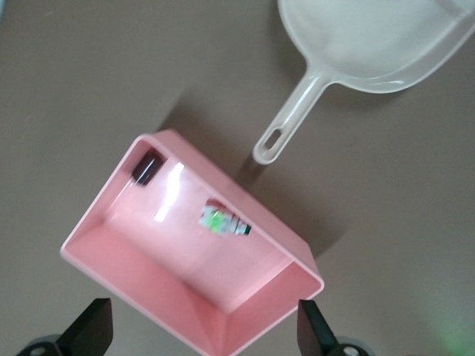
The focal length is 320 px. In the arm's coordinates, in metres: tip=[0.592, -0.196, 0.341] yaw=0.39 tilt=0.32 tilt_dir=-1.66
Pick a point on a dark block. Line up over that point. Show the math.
Dark block: pixel (145, 169)
Going straight down, the gripper lands at: (251, 158)
Offset right in the image ≈ -0.159 m
Offset up in the image ≈ -0.011 m
Image right, in the arm's axes = (cos(yaw), sin(yaw)) = (cos(0.39), sin(0.39)) = (0.925, 0.380)
Image up, in the arm's axes = (-sin(yaw), cos(yaw)) = (-0.380, 0.925)
Move = offset right × image right + offset up × image up = -0.159 × (0.925, 0.380) + (-0.011) × (-0.380, 0.925) = (-0.143, -0.071) m
Target = tip + move = (0.592, -0.196) + (-0.143, -0.071) = (0.449, -0.267) m
Length of the move = √((-0.143)² + (-0.071)²) = 0.160 m
Lined up before moving (within 0.02 m)? 0.160 ≥ 0.02, so no
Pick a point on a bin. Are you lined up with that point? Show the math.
Bin: pixel (165, 270)
Going straight down, the gripper lands at: (251, 158)
Offset right in the image ≈ -0.156 m
Offset up in the image ≈ -0.214 m
Image right, in the arm's axes = (cos(yaw), sin(yaw)) = (cos(0.39), sin(0.39)) = (0.925, 0.380)
Image up, in the arm's axes = (-sin(yaw), cos(yaw)) = (-0.380, 0.925)
Move = offset right × image right + offset up × image up = -0.156 × (0.925, 0.380) + (-0.214) × (-0.380, 0.925) = (-0.063, -0.257) m
Target = tip + move = (0.592, -0.196) + (-0.063, -0.257) = (0.529, -0.453) m
Length of the move = √((-0.063)² + (-0.257)²) = 0.265 m
Lined up (within 0.02 m)? 0.265 ≥ 0.02, so no
